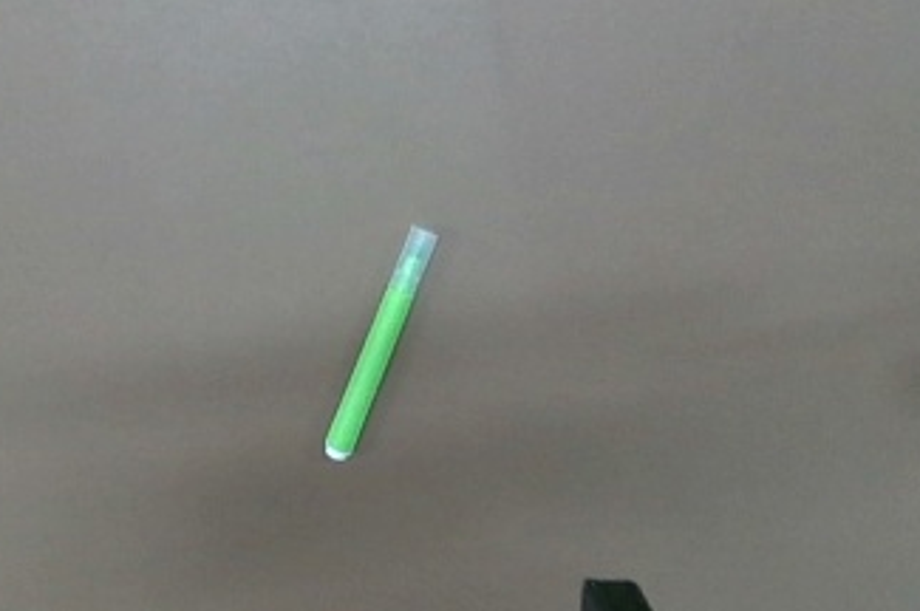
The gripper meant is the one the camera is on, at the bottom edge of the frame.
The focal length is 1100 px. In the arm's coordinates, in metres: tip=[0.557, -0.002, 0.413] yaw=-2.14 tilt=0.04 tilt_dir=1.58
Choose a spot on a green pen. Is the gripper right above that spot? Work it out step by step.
Green pen: pixel (386, 332)
Spot straight below the gripper: (338, 219)
Gap right in the image: about 0.025 m
Gap up in the image: about -0.059 m
Image right, in the arm's axes = (cos(yaw), sin(yaw)) = (cos(-2.14), sin(-2.14)) = (-0.539, -0.842)
Image up, in the arm's axes = (-sin(yaw), cos(yaw)) = (0.842, -0.539)
Move = gap right * image right + gap up * image up = 0.025 * (-0.539, -0.842) + (-0.059) * (0.842, -0.539) = (-0.063, 0.011) m
Goal = tip + move = (0.557, -0.002) + (-0.063, 0.011) = (0.494, 0.009) m
Length of the move = sqrt((-0.063)^2 + 0.011^2) = 0.064 m
Lined up (within 0.02 m)? 0.064 >= 0.02, so no
